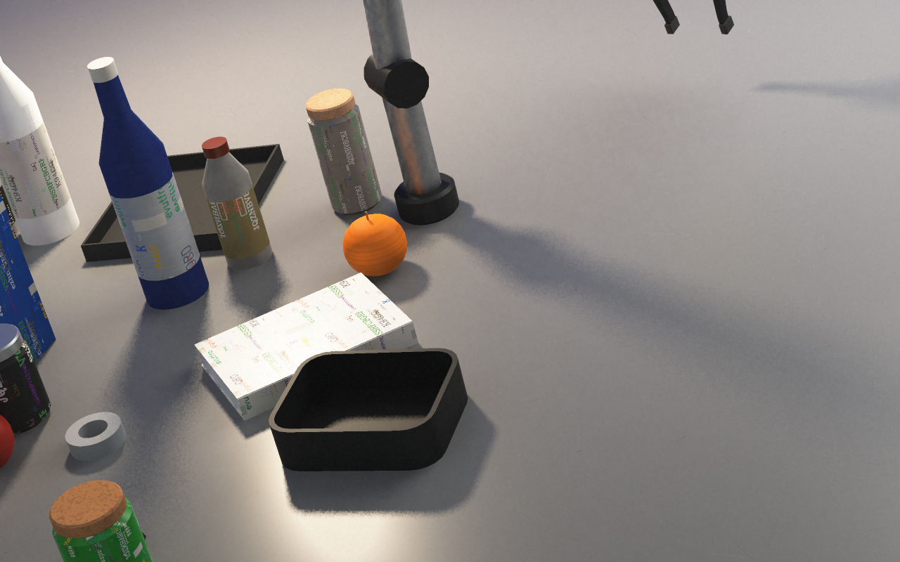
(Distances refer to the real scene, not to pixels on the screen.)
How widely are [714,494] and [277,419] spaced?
449 millimetres

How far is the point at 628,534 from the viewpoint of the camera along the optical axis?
164.8cm

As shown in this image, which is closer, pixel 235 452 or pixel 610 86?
pixel 235 452

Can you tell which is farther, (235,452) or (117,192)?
(117,192)

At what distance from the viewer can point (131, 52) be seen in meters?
2.92

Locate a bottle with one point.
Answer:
(146,199)

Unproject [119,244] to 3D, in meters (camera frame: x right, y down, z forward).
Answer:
(-0.408, -0.046, 2.309)

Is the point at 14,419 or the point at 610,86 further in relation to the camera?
the point at 610,86

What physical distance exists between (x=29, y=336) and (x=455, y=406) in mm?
565

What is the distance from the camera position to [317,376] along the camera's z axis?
6.350 ft

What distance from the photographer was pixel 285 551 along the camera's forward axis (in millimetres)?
1735

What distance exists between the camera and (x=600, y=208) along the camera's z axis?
2.17 metres

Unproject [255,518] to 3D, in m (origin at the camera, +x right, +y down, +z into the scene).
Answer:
(-0.186, 0.228, 1.790)

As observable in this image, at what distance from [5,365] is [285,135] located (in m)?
0.67

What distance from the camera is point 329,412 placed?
1.92m

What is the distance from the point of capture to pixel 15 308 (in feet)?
6.92

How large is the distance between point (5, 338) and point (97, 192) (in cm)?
54.6

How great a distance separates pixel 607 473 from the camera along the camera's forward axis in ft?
5.68
